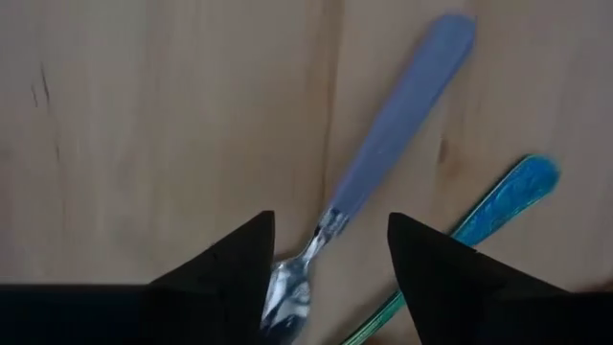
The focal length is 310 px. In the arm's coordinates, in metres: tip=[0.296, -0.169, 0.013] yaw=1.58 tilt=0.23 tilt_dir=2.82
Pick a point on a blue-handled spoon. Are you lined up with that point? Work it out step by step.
Blue-handled spoon: at (374, 161)
Where the gripper would land: (328, 213)
Error right in the picture ≈ 0.018 m
Error up in the picture ≈ 0.023 m
Picture right, in the arm's axes = (cos(yaw), sin(yaw)) = (cos(1.58), sin(1.58)) = (-0.009, 1.000)
Picture up, in the arm's axes = (-sin(yaw), cos(yaw)) = (-1.000, -0.009)
Move = error right * picture right + error up * picture up = 0.018 * (-0.009, 1.000) + 0.023 * (-1.000, -0.009) = (-0.023, 0.018) m
Target = tip + move = (0.296, -0.169) + (-0.023, 0.018) = (0.273, -0.151) m
Distance to move = sqrt((-0.023)^2 + 0.018^2) = 0.029 m
Lined up (within 0.02 m)? 0.029 >= 0.02, so no
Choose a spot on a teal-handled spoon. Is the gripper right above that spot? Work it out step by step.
Teal-handled spoon: at (498, 195)
Where the gripper would land: (328, 213)
Error right in the picture ≈ 0.074 m
Error up in the picture ≈ 0.006 m
Picture right, in the arm's axes = (cos(yaw), sin(yaw)) = (cos(1.58), sin(1.58)) = (-0.009, 1.000)
Picture up, in the arm's axes = (-sin(yaw), cos(yaw)) = (-1.000, -0.009)
Move = error right * picture right + error up * picture up = 0.074 * (-0.009, 1.000) + 0.006 * (-1.000, -0.009) = (-0.007, 0.074) m
Target = tip + move = (0.296, -0.169) + (-0.007, 0.074) = (0.289, -0.095) m
Distance to move = sqrt((-0.007)^2 + 0.074^2) = 0.074 m
Lined up (within 0.02 m)? 0.074 >= 0.02, so no
